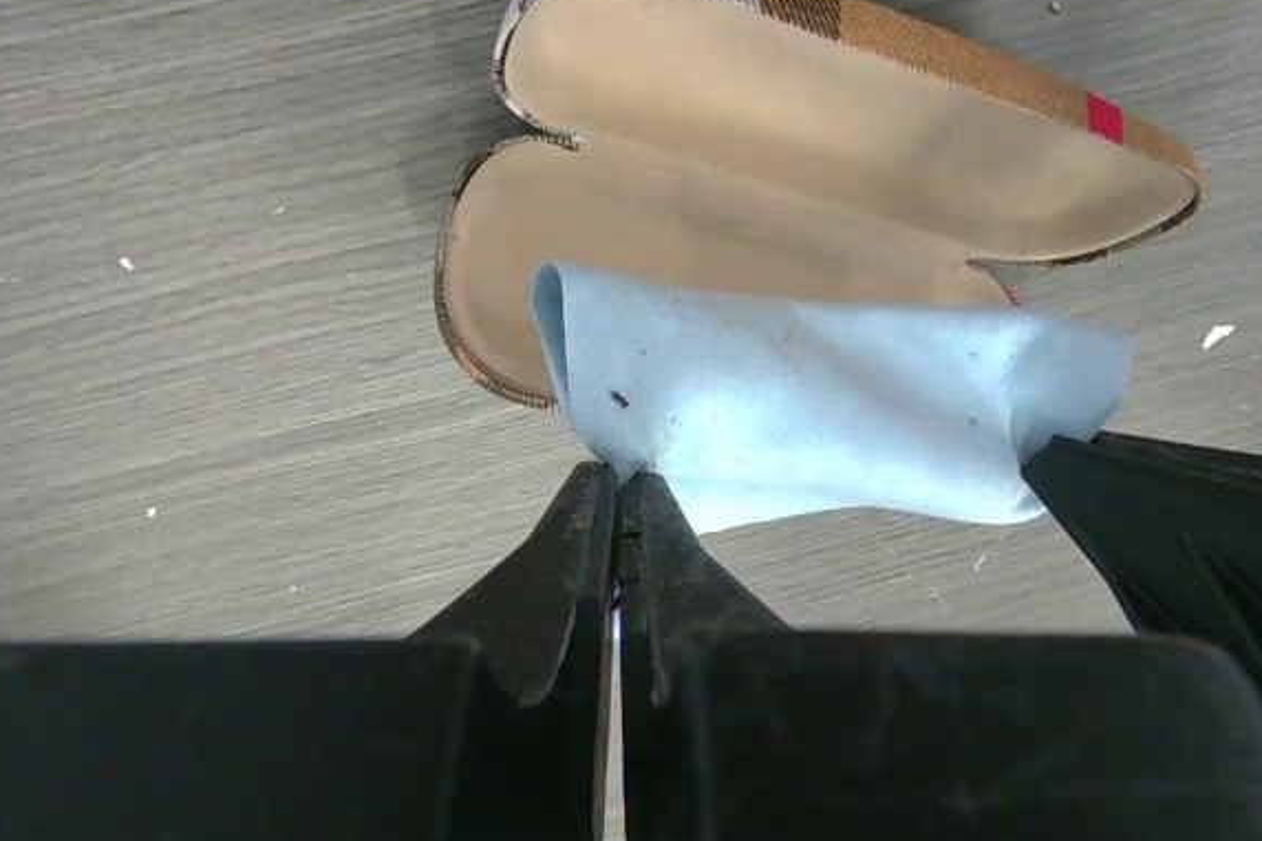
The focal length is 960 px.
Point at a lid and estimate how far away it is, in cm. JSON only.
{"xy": [795, 146], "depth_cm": 21.9}
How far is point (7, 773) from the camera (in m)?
0.031
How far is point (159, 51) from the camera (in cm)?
19.3
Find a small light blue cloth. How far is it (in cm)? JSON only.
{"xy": [801, 409], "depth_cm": 16.5}
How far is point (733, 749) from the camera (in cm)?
3.2
